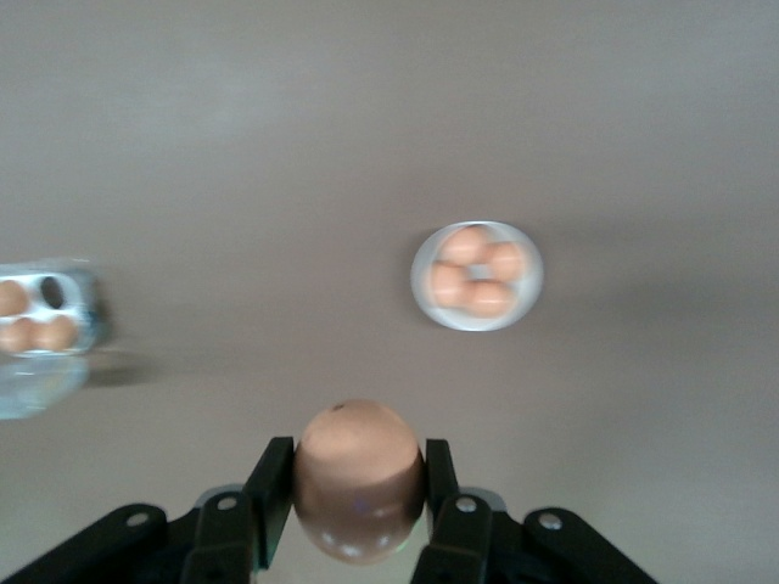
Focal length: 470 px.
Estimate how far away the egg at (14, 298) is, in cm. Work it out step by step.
Physical span ~ 3.6 cm
Endpoints: (14, 281), (14, 314)
Apparent span = 314 - 281 = 33 px
Distance = focal length * physical span / apparent span = 470 * 3.6 / 33 = 51.3 cm
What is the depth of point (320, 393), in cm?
59.0
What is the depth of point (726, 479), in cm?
60.7
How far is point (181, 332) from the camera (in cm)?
57.1
